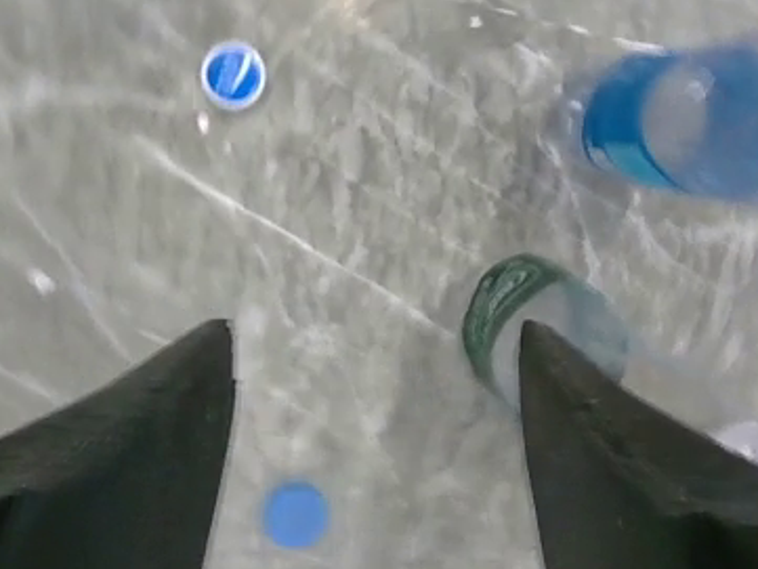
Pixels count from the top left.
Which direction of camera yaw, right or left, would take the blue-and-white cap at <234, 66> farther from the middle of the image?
Right
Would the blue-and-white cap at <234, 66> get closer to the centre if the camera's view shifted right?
No
